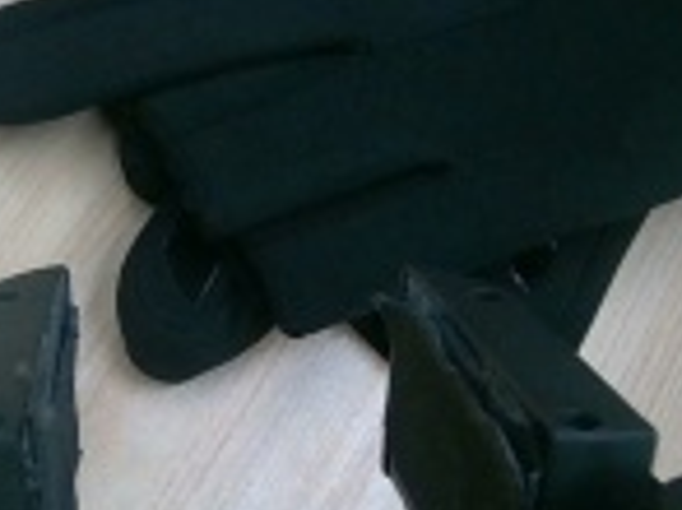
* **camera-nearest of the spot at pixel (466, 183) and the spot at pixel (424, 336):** The spot at pixel (424, 336)
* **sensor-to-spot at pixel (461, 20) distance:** 0.219 meters
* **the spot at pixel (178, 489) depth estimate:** 0.180 meters
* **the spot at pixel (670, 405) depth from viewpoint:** 0.228 meters
